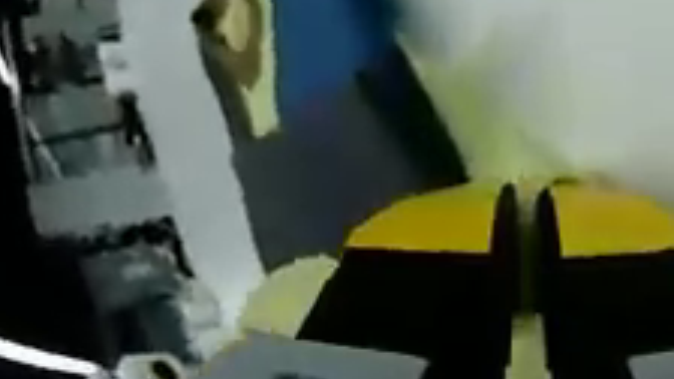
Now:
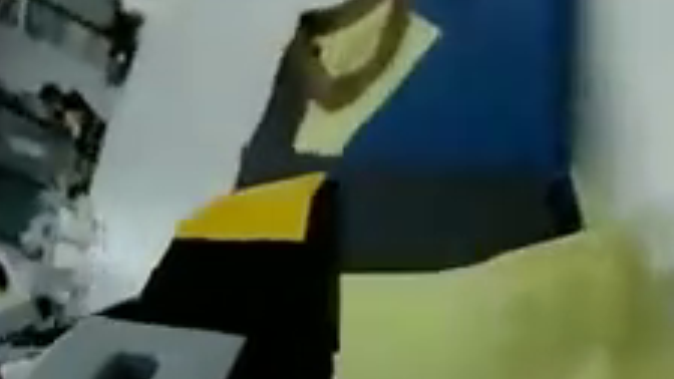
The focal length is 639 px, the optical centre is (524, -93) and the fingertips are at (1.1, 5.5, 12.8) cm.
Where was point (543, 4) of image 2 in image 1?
out of view
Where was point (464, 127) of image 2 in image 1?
[325, 46]
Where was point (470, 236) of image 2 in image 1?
[374, 140]
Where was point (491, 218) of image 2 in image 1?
[377, 116]
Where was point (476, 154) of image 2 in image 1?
[335, 72]
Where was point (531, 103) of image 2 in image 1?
out of view
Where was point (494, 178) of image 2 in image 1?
[363, 81]
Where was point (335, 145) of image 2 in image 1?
[272, 117]
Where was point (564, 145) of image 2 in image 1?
[389, 24]
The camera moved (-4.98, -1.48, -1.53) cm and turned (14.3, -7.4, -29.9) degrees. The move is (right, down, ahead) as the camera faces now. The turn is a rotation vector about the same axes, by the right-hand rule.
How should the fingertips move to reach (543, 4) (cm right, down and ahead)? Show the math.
Same point in image 1: out of view, so can't triangulate
Estimated depth ≈ 20.3 cm
Right of the camera = (x − centre x) × depth / focal length = (543 − 524) × 20.3 / 639 = 0.6 cm
Down from the camera = (y − centre y) × depth / focal length = (4 − (-93)) × 20.3 / 639 = 3.1 cm
From the fingertips = (right, down, depth) − fingertips = (0.6, 3.1, 20.3) − (1.1, 5.5, 12.8) = (-0.5, -2.4, 7.5) cm
Would the fingertips close on that exact spot? no
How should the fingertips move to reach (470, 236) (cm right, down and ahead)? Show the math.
Same point in image 1: (374, 140)
Lens distortion: too large to triangulate
Estimated depth ≈ 17.7 cm
Right of the camera ≈ -1.6 cm
Down from the camera ≈ 10.1 cm
From the fingertips = (right, down, depth) − fingertips = (-1.6, 10.1, 17.7) − (1.1, 5.5, 12.8) = (-2.7, 4.6, 4.9) cm
Would the fingertips close on that exact spot? no
